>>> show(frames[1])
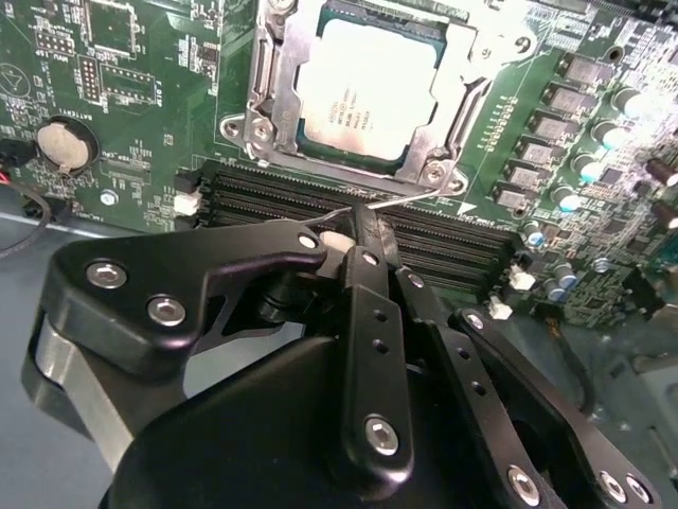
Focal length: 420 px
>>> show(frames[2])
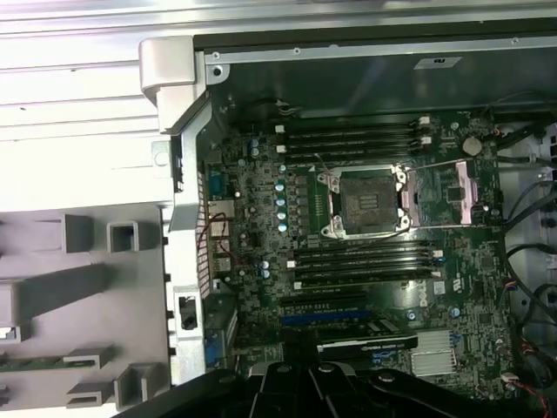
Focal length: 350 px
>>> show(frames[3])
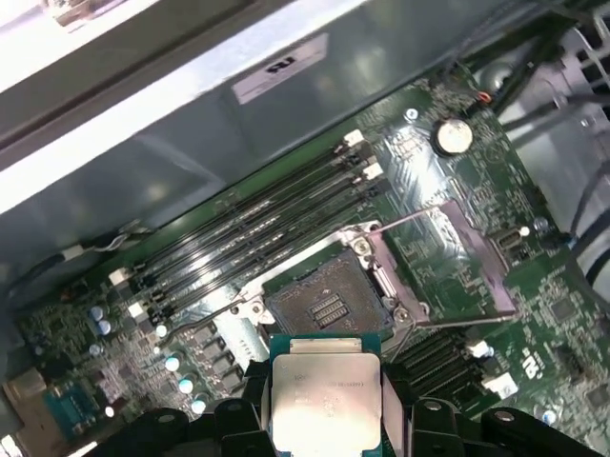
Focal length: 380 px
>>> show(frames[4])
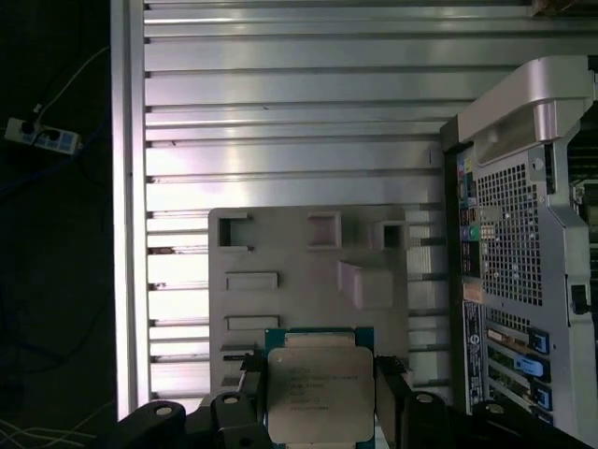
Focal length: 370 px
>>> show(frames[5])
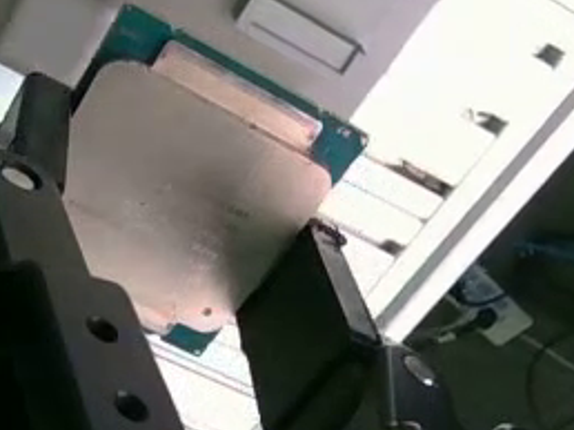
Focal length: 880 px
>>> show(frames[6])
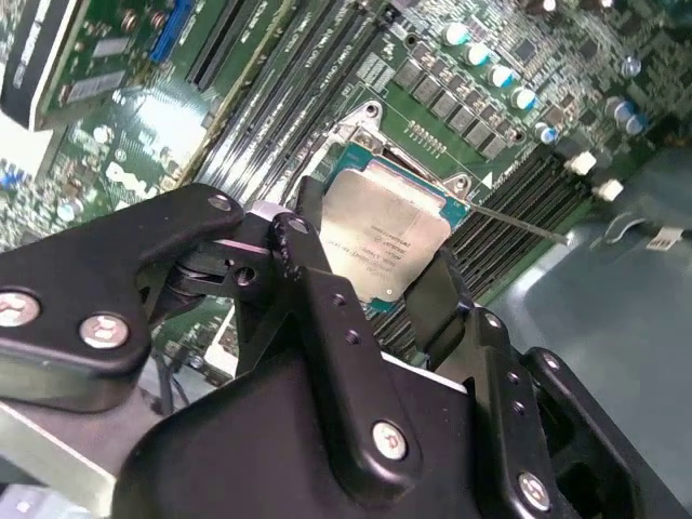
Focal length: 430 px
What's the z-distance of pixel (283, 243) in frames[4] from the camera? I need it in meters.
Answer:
0.405
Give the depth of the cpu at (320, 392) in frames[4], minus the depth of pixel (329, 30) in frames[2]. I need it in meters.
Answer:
-0.070
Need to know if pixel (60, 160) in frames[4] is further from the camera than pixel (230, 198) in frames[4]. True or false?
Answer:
true
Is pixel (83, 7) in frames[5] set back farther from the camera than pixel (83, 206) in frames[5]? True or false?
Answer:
true
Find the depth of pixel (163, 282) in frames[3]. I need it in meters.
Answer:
0.218
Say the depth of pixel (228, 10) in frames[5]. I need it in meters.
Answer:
0.393
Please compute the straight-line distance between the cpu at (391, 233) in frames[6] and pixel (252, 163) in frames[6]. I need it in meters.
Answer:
0.094
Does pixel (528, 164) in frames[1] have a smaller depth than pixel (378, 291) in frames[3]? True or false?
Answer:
true
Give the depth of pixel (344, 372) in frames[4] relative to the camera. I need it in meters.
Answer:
0.142
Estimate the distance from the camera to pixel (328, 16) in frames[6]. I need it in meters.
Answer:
0.173
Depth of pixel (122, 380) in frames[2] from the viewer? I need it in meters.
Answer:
0.330
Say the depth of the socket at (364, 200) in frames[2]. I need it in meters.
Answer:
0.358
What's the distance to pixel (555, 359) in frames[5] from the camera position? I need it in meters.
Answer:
1.636
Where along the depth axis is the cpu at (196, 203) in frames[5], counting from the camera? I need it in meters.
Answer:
0.143
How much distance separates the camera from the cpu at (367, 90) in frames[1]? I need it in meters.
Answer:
0.148
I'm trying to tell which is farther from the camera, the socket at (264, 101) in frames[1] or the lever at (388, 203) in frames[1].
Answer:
lever
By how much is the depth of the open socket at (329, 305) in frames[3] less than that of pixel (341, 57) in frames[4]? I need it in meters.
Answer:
0.199
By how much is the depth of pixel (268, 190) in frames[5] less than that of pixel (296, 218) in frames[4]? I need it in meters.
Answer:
0.263
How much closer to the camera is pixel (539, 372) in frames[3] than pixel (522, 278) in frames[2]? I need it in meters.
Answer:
0.148
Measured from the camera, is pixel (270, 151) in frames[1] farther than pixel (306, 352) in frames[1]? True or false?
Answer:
true
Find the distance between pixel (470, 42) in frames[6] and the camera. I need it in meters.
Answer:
0.178
